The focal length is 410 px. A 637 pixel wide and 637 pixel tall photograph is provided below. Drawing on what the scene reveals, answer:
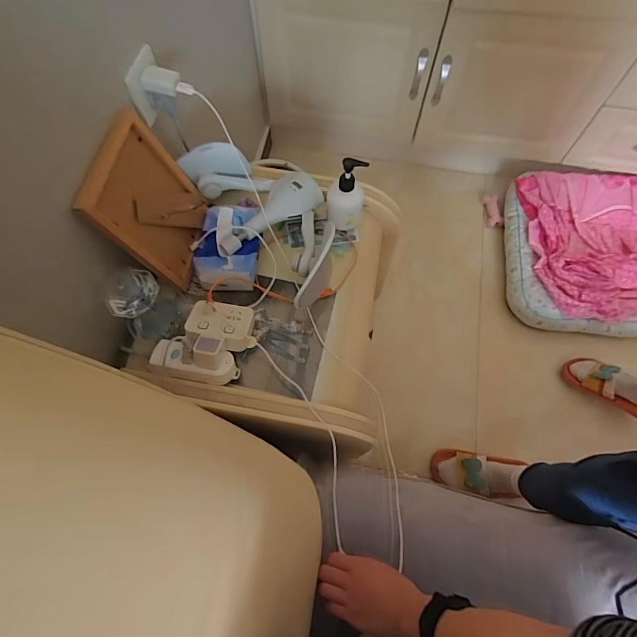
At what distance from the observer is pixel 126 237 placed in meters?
0.617

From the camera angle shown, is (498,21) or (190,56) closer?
(498,21)

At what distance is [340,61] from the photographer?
114.5cm

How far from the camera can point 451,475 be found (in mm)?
1081

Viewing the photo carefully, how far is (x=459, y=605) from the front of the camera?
1.353ft

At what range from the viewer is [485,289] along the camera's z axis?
131.0 cm

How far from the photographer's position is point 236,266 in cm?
71.7

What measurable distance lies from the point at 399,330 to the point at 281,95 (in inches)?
32.31

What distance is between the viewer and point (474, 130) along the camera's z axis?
126.4 cm

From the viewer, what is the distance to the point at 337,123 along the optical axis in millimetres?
1322

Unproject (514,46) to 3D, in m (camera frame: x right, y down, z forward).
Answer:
(0.487, -0.675, 1.019)

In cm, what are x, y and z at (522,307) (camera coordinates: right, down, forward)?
(60.7, -3.2, 121.9)

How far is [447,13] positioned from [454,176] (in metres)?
0.560

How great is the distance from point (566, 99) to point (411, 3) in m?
0.509

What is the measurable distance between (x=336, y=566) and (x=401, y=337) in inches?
34.58

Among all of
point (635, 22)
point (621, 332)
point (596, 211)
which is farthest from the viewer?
point (596, 211)

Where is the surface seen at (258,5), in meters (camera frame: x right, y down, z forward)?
(-0.154, -0.806, 1.057)

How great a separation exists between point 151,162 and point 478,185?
1.161 metres

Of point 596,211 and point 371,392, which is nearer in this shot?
point 371,392

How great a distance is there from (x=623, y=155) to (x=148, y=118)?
136.8 centimetres

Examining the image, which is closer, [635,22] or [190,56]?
[635,22]

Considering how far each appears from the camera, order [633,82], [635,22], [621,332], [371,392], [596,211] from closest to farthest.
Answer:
[371,392]
[635,22]
[633,82]
[621,332]
[596,211]

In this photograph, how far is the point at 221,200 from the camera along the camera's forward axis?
2.635 feet
